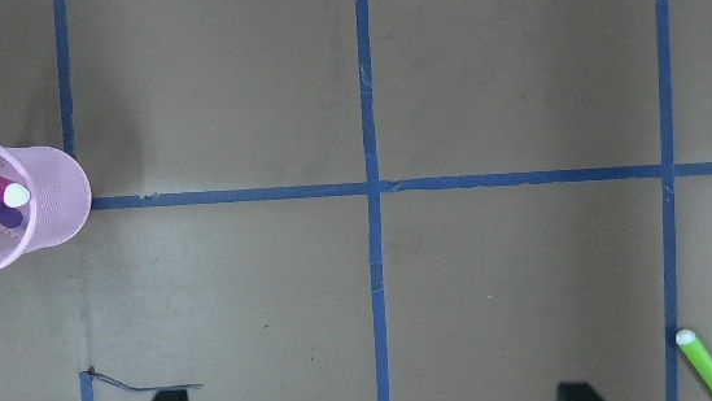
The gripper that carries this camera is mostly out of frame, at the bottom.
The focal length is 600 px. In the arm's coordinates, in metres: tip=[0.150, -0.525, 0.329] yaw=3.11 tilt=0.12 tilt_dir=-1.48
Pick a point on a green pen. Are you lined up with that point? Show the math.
Green pen: at (708, 370)
Spot straight below the gripper: (347, 255)
Error right in the picture ~ 0.289 m
Error up in the picture ~ -0.097 m
Picture right, in the arm's axes = (cos(yaw), sin(yaw)) = (cos(3.11), sin(3.11)) = (-1.000, 0.032)
Picture up, in the arm's axes = (-sin(yaw), cos(yaw)) = (-0.032, -1.000)
Move = error right * picture right + error up * picture up = 0.289 * (-1.000, 0.032) + (-0.097) * (-0.032, -1.000) = (-0.286, 0.106) m
Goal = tip + move = (0.150, -0.525) + (-0.286, 0.106) = (-0.136, -0.419) m
Length of the move = sqrt((-0.286)**2 + 0.106**2) = 0.305 m
Lined up (within 0.02 m)? 0.305 >= 0.02, so no
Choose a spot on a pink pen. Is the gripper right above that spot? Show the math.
Pink pen: at (14, 195)
Spot straight below the gripper: (347, 255)
Error right in the picture ~ -0.221 m
Error up in the picture ~ 0.056 m
Picture right, in the arm's axes = (cos(yaw), sin(yaw)) = (cos(3.11), sin(3.11)) = (-1.000, 0.032)
Picture up, in the arm's axes = (-sin(yaw), cos(yaw)) = (-0.032, -1.000)
Move = error right * picture right + error up * picture up = -0.221 * (-1.000, 0.032) + 0.056 * (-0.032, -1.000) = (0.219, -0.063) m
Goal = tip + move = (0.150, -0.525) + (0.219, -0.063) = (0.369, -0.588) m
Length of the move = sqrt(0.219**2 + (-0.063)**2) = 0.228 m
Lined up (within 0.02 m)? 0.228 >= 0.02, so no
